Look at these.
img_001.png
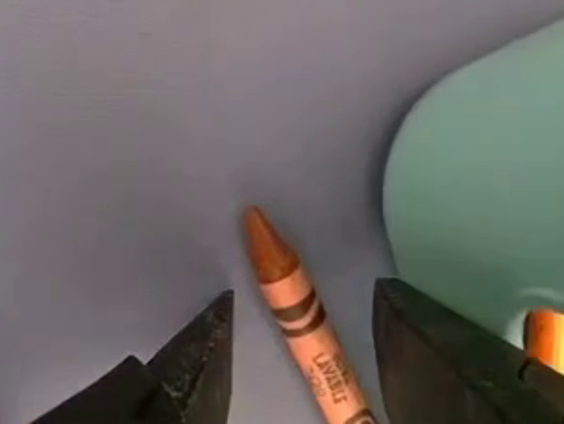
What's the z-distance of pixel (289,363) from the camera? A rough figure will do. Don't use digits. eleven centimetres
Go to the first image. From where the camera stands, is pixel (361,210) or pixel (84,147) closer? pixel (84,147)
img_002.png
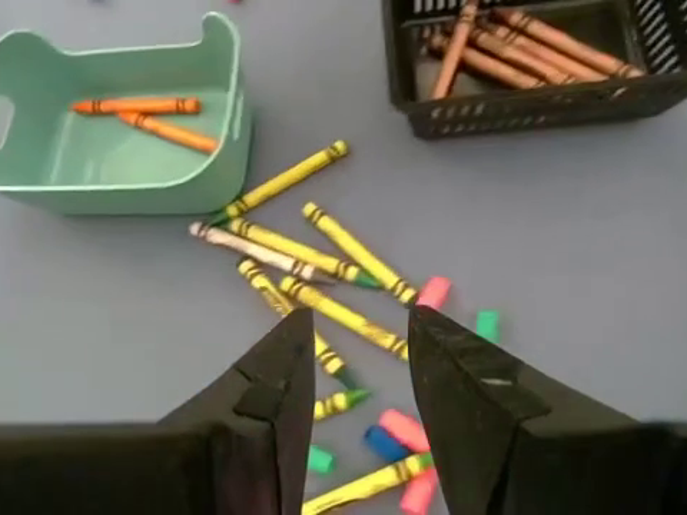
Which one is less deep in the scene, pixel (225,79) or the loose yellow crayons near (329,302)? the loose yellow crayons near (329,302)
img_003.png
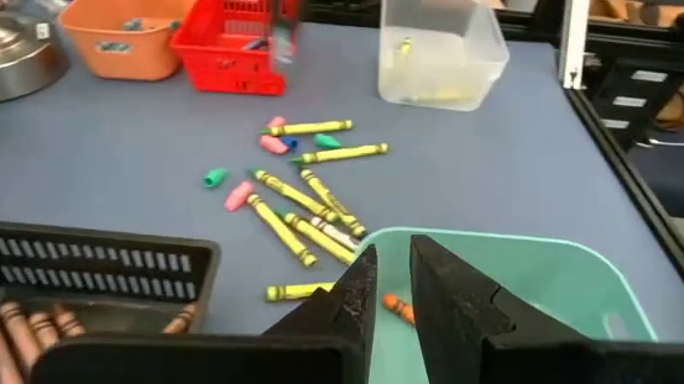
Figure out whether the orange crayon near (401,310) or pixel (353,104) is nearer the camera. the orange crayon near (401,310)
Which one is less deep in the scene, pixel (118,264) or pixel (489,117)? pixel (118,264)
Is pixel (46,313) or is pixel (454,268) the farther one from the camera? pixel (46,313)
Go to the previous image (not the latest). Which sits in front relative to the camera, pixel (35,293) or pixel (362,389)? pixel (362,389)
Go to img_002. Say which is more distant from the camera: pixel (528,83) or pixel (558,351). pixel (528,83)
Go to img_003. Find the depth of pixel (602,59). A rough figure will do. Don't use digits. fifty-seven centimetres
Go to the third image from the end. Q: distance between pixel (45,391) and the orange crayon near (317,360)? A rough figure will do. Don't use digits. five centimetres
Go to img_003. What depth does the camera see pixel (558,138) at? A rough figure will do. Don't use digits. forty-one centimetres
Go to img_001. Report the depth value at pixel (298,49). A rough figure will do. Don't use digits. ten centimetres
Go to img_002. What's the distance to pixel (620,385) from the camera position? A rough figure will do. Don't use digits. twenty-two centimetres
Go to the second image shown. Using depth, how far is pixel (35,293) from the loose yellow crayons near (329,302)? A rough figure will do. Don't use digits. eighteen centimetres
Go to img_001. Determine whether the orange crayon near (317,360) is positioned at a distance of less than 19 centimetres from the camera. yes
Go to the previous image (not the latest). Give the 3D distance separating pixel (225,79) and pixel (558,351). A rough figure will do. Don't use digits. twenty-four centimetres
